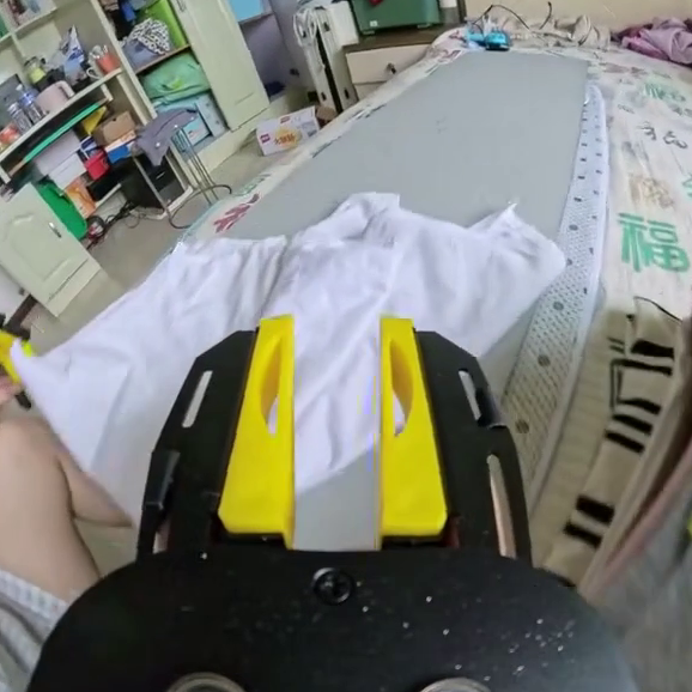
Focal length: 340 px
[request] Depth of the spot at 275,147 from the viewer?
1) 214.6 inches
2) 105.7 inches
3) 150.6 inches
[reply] 2) 105.7 inches
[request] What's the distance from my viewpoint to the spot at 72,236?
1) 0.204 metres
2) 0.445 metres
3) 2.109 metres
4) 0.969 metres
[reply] 3) 2.109 metres
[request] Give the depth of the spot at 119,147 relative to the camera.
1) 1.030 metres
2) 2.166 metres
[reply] 2) 2.166 metres
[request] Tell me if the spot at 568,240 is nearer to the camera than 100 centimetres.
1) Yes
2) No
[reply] 1) Yes
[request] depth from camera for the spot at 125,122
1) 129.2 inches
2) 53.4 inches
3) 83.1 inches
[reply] 3) 83.1 inches
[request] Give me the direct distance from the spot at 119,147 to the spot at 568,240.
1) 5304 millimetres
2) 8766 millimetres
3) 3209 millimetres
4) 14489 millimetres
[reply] 3) 3209 millimetres
